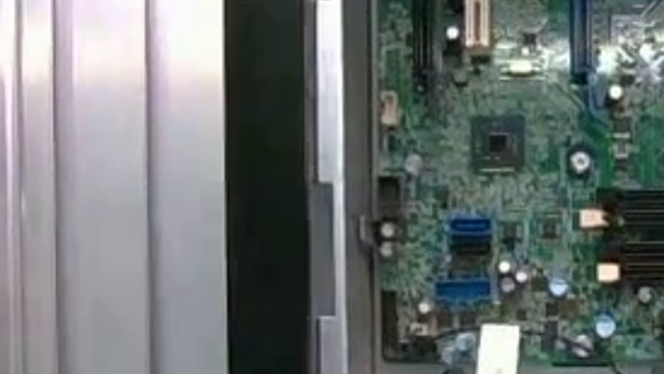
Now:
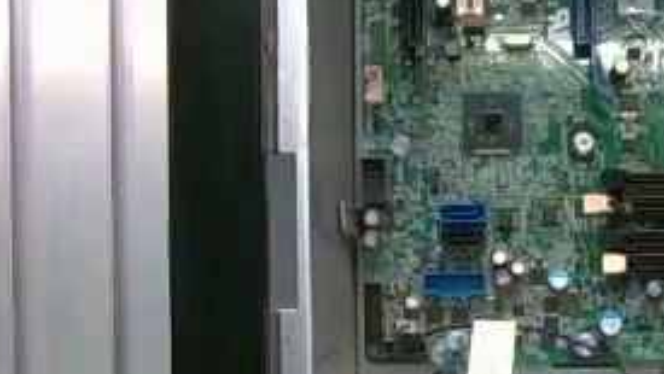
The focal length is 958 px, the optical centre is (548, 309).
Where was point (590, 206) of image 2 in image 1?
[586, 220]
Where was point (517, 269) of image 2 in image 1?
[521, 277]
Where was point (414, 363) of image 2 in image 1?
[426, 362]
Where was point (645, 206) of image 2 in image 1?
[636, 220]
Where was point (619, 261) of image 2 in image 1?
[612, 270]
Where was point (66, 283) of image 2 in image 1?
[105, 289]
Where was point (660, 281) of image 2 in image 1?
[650, 287]
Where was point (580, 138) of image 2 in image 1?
[577, 158]
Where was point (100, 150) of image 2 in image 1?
[136, 168]
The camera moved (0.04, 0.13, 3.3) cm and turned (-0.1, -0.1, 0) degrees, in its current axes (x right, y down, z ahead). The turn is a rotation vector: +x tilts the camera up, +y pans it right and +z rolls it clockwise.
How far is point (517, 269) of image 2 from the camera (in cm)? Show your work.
In image 1: (521, 277)
Lens distortion: small
Without the rotation = (521, 277) rotated by (0.1, 0.1, 0) degrees = (523, 275)
Parallax in x = 523 − 517 = 6 px, too small to triangulate
Estimated depth ≈ 33.5 cm
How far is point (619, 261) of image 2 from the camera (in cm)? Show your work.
In image 1: (612, 270)
Lens distortion: small
Without the rotation = (612, 270) rotated by (0.1, 0.1, 0) degrees = (614, 268)
Parallax in y = 268 − 261 = 7 px, too small to triangulate
Estimated depth ≈ 32.4 cm
